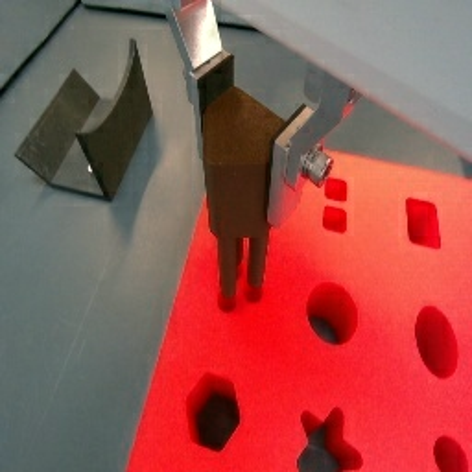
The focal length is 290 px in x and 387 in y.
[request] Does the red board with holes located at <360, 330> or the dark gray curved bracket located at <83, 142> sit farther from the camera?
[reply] The dark gray curved bracket
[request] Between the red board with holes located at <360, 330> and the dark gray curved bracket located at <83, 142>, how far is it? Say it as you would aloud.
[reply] Twenty-six centimetres
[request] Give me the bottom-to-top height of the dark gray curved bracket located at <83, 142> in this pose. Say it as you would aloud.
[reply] Seven centimetres
